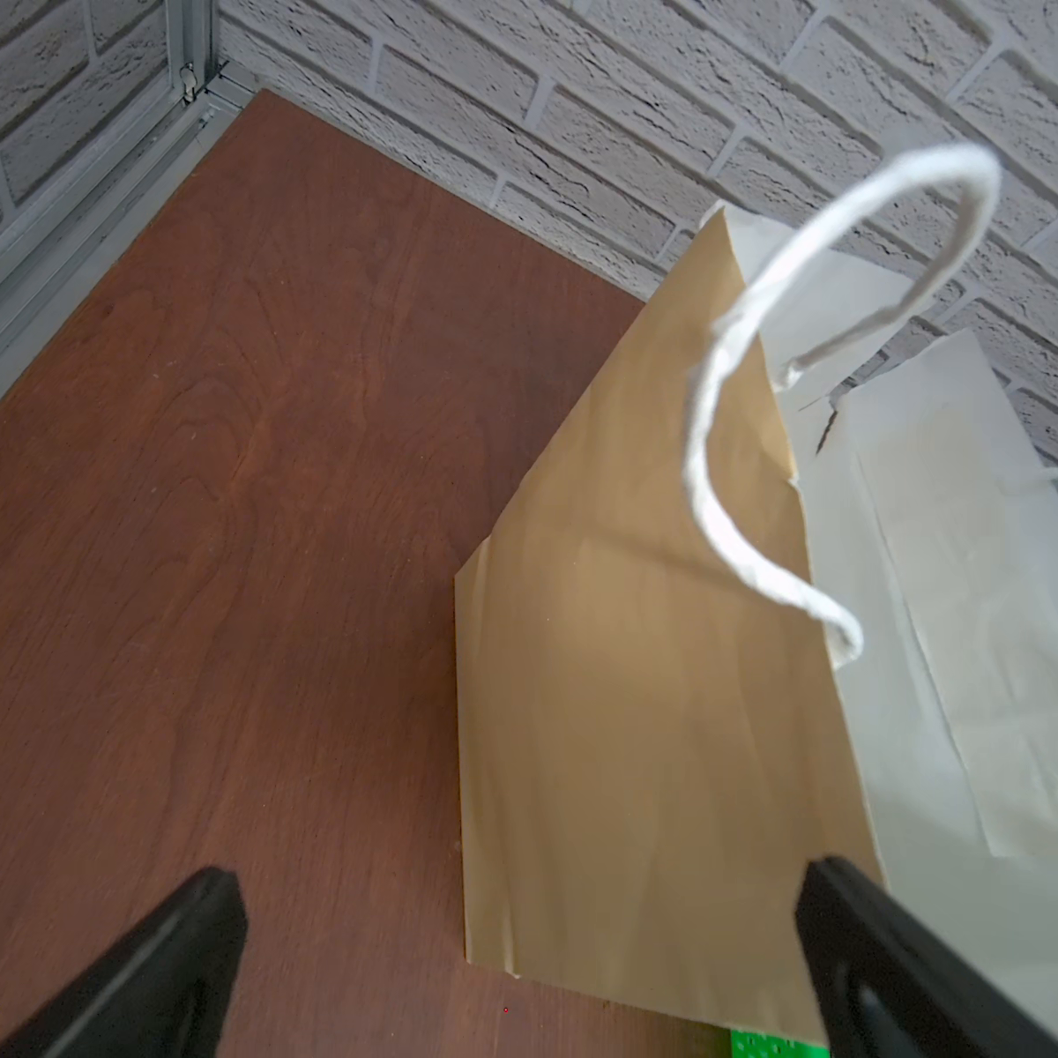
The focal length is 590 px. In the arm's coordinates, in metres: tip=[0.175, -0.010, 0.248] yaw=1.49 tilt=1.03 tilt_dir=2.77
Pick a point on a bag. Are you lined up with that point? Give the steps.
Bag: at (677, 758)
Spot straight below the gripper: (310, 882)
Gap right in the image ≈ 0.067 m
Gap up in the image ≈ 0.028 m
Image right, in the arm's axes = (cos(yaw), sin(yaw)) = (cos(1.49), sin(1.49)) = (0.081, 0.997)
Image up, in the arm's axes = (-sin(yaw), cos(yaw)) = (-0.997, 0.081)
Move = gap right × image right + gap up × image up = 0.067 × (0.081, 0.997) + 0.028 × (-0.997, 0.081) = (-0.022, 0.069) m
New position = tip + move = (0.175, -0.010) + (-0.022, 0.069) = (0.153, 0.059) m
Length of the move = √((-0.022)² + 0.069²) = 0.072 m
Lined up (within 0.02 m)? 0.072 ≥ 0.02, so no
